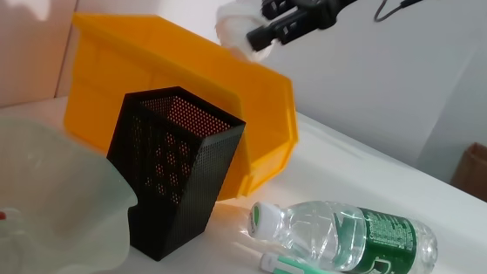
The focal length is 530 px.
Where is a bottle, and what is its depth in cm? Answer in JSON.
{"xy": [334, 236], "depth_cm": 45.6}
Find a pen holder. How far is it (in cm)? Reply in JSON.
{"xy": [172, 146], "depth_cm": 37.4}
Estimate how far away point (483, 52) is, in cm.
269.0
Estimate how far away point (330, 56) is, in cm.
91.3
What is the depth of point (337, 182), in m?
0.69
